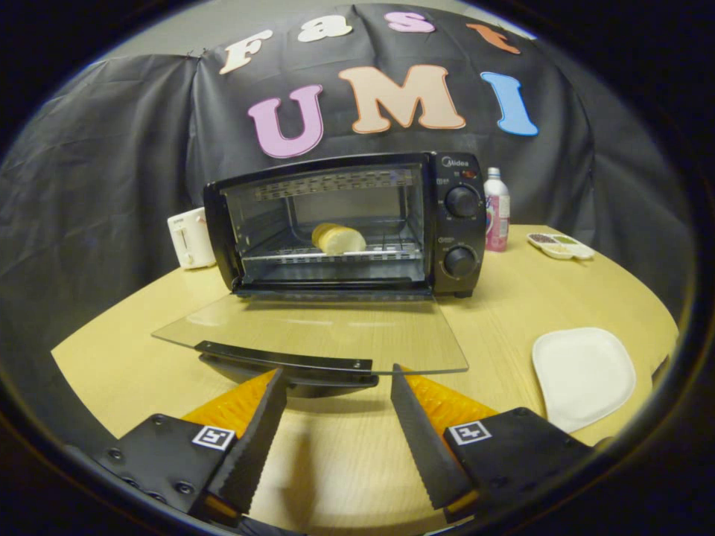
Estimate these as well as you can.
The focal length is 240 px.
* **more distant: pixel (x=468, y=251) or pixel (x=424, y=453):** Pixel (x=468, y=251).
* **further back: pixel (x=439, y=219) or pixel (x=227, y=428):** Pixel (x=439, y=219).
* **distance from camera to the wooden table @ (x=528, y=298):** 27.4 cm.
